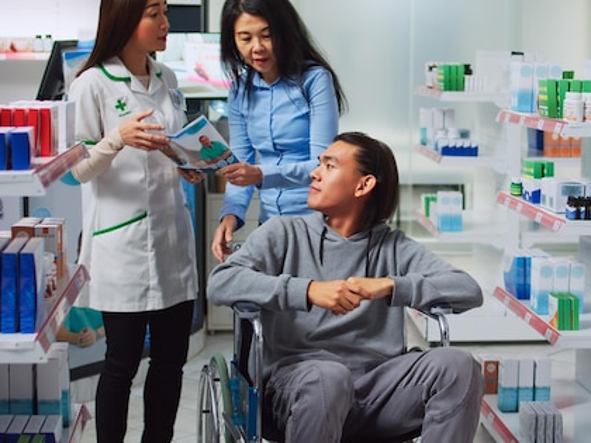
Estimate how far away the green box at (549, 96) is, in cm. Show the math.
Edges: (547, 78), (548, 117)
True size ≈ 14.9 cm
Apparent size = √((548 - 547)² + (117 - 78)²) = 39 px
Focal length ≈ 1180 px
Depth = focal length · true size / apparent size = 1180 · 14.9 / 39 = 450.8 cm
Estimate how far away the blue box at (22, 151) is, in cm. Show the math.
Edges: (20, 127), (20, 170)
True size ≈ 9.5 cm
Apparent size = 170 - 127 = 43 px
Depth = focal length · true size / apparent size = 1180 · 9.5 / 43 = 260.7 cm
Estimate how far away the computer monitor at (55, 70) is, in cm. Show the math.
Edges: (66, 39), (48, 100)
True size ≈ 26.7 cm
Apparent size = √((66 - 48)² + (100 - 39)²) = 64 px
Depth = focal length · true size / apparent size = 1180 · 26.7 / 64 = 492.3 cm
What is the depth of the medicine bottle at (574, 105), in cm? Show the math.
Edges: (573, 91), (573, 121)
True size ≈ 10.8 cm
Apparent size = 121 - 91 = 30 px
Depth = focal length · true size / apparent size = 1180 · 10.8 / 30 = 424.8 cm
